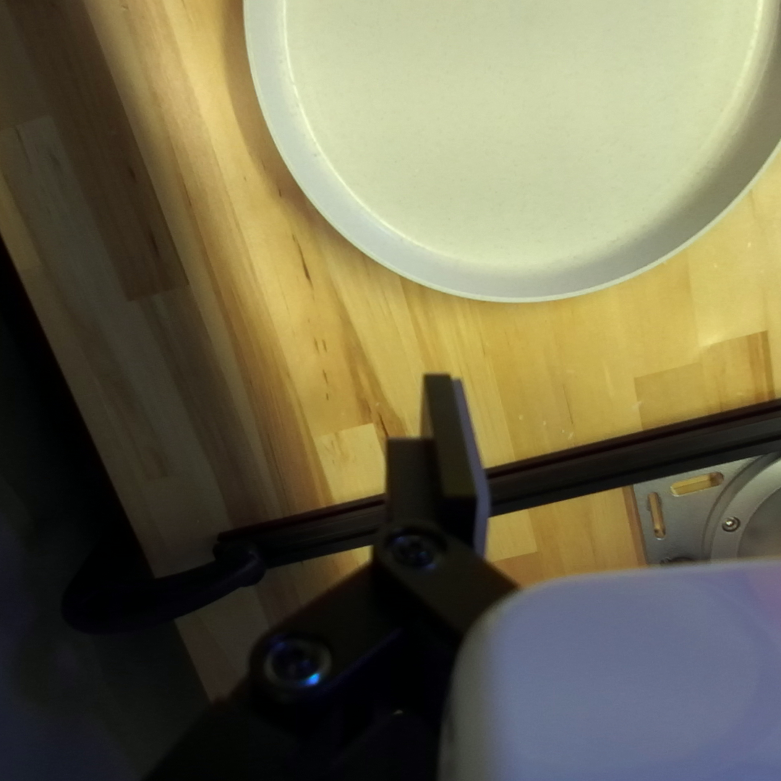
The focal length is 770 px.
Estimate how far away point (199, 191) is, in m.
0.378
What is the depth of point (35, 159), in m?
0.375
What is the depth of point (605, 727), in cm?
6.6
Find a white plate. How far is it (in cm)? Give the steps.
Pixel: (523, 139)
Endpoints: (280, 150), (774, 150)
Size in the image = 774 - 280 = 494 px
Actual size ≈ 22.5 cm
Depth = focal length * actual size / size in the image = 770 * 22.5 / 494 = 35.1 cm
